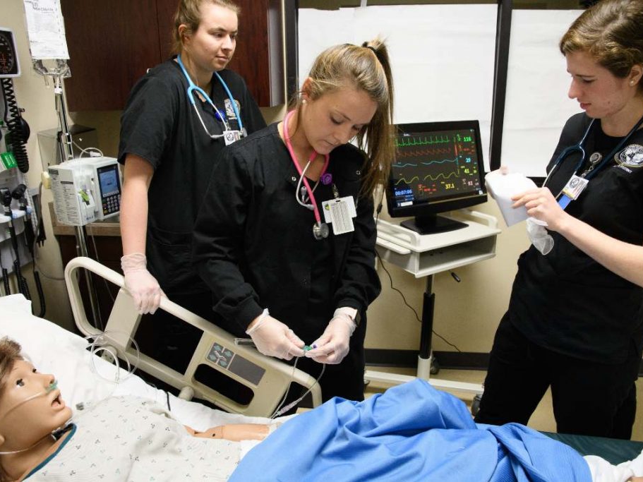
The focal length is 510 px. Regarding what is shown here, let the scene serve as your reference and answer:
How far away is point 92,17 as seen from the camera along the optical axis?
2106mm

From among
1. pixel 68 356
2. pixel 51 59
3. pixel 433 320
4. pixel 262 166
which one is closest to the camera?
pixel 262 166

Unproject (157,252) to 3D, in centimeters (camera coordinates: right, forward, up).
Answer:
(-58, 178, -4)

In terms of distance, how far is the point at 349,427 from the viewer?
1160mm

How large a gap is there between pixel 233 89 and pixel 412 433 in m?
1.33

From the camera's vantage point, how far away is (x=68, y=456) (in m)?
1.20

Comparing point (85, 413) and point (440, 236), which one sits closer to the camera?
point (85, 413)

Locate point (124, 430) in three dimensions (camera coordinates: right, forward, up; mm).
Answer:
(-485, 1246, -466)

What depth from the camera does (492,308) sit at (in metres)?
2.71

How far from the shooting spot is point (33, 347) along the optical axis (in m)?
1.55

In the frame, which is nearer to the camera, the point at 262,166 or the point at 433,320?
the point at 262,166

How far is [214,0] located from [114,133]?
1173 mm

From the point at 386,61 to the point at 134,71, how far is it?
134 cm

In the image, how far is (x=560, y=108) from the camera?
7.98 feet

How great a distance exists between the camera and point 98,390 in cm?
154

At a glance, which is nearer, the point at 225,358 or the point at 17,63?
the point at 225,358

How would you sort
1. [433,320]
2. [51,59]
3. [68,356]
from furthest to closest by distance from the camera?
[433,320], [51,59], [68,356]

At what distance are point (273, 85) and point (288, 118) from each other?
2.94 feet

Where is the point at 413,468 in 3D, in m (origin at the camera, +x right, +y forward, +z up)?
(0.19, 1.07, -0.48)

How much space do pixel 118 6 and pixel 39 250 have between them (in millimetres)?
1086

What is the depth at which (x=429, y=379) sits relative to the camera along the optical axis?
2534 mm

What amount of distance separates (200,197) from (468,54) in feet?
4.85

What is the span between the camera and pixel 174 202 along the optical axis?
1721 millimetres
